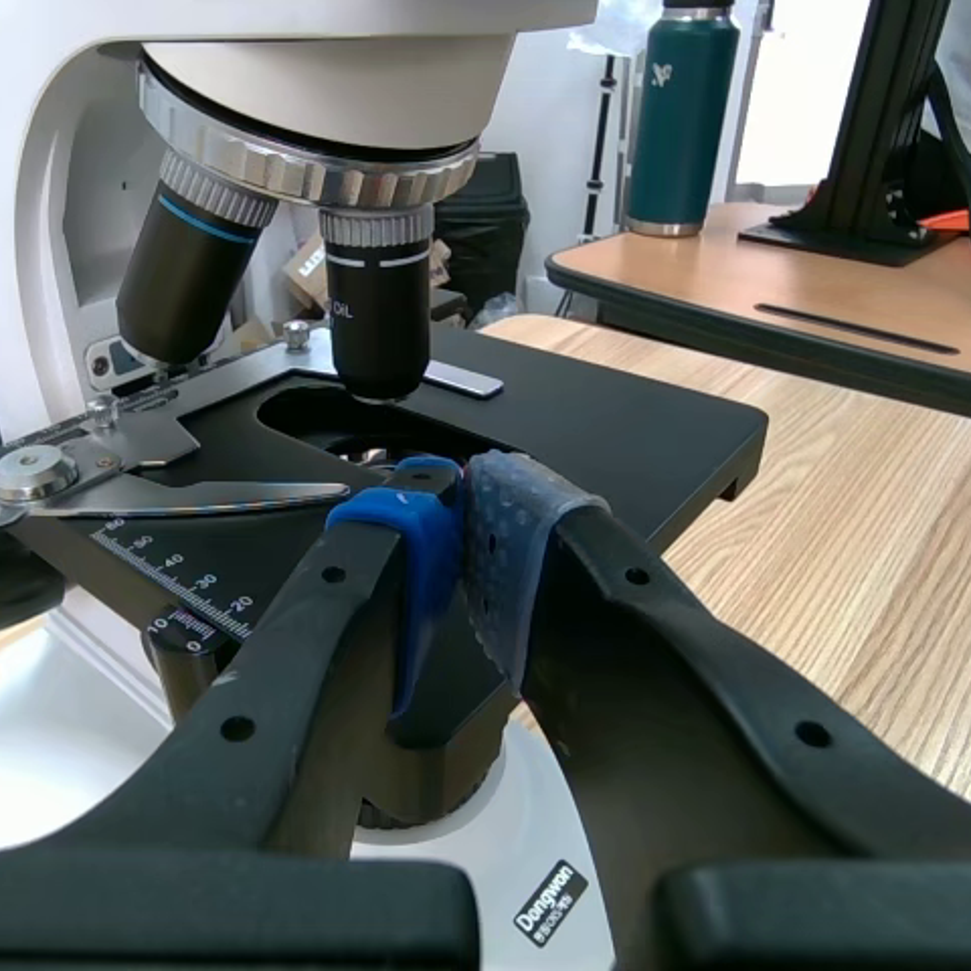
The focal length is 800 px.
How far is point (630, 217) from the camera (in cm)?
99.8
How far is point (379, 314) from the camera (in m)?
0.16
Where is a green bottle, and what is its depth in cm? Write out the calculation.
Location: (680, 92)
Endpoints: (639, 109), (723, 123)
Size in the image = √((723 - 639)² + (123 - 109)²) = 85 px
Physical size ≈ 9.9 cm
Depth = focal length × physical size / size in the image = 800 × 9.9 / 85 = 93.2 cm
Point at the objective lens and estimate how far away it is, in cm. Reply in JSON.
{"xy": [381, 306], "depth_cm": 16.1}
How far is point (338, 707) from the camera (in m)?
0.08
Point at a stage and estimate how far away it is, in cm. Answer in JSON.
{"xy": [591, 417], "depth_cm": 19.3}
